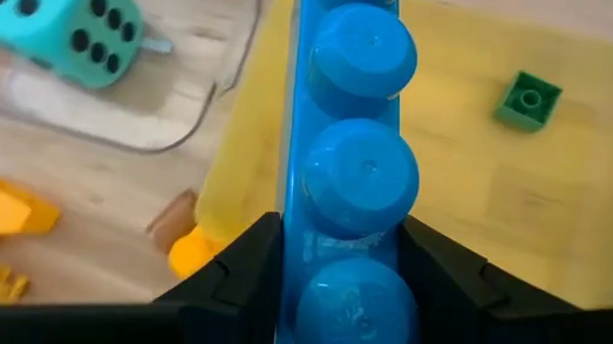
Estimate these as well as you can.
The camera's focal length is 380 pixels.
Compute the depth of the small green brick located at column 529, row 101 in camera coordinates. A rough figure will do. ~27 cm.
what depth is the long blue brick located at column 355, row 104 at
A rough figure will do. ~9 cm.
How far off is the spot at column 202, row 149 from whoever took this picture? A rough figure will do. ~31 cm.
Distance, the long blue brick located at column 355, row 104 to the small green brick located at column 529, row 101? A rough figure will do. ~23 cm.
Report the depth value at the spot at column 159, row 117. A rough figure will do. ~32 cm.
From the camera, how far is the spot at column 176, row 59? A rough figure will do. ~32 cm.
